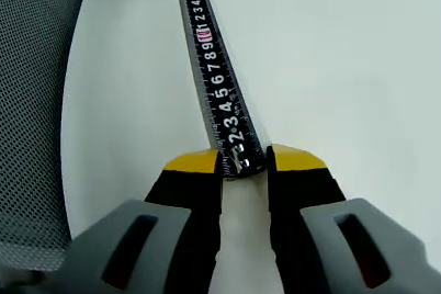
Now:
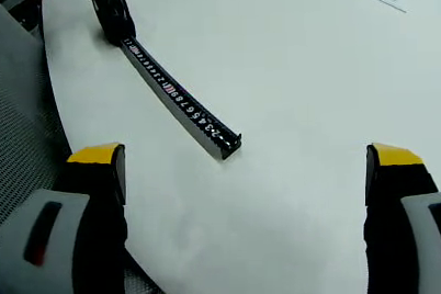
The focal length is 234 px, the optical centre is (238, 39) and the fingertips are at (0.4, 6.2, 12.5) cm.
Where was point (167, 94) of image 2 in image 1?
[196, 43]
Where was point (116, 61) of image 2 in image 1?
out of view
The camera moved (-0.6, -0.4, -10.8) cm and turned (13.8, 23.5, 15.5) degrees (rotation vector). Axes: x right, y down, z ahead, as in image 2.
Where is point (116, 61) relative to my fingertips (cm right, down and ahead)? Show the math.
Match in image 1: out of view, so can't triangulate
Estimated depth ≈ 30.2 cm
Right of the camera ≈ -17.4 cm
Down from the camera ≈ 3.2 cm
Offset = (right, down, depth) - fingertips = (-17.4, 3.2, 30.2) - (0.4, 6.2, 12.5) = (-17.8, -3.0, 17.7) cm
If I closed now, would that point be between the fingertips? no
